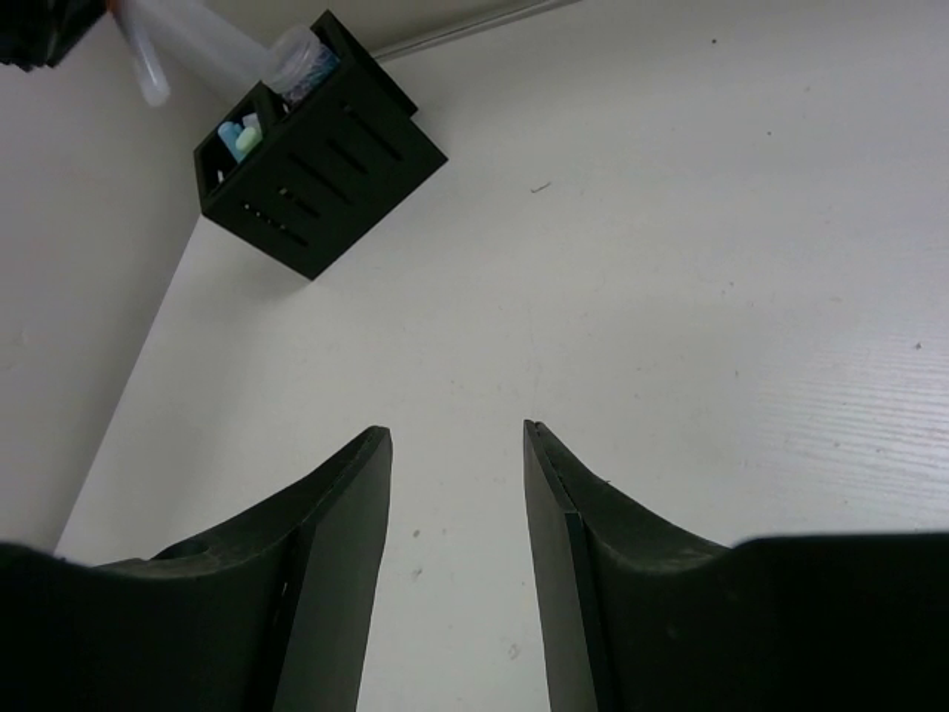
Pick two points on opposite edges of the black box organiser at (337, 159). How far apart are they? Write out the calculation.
Actual span: about 21.5 cm
Edge pixels: (231, 230), (392, 81)
Span in the image = sqrt((392 - 231)^2 + (230 - 81)^2) = 219 px
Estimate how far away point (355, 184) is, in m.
0.534
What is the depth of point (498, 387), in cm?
42.7
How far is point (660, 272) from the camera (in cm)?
38.9
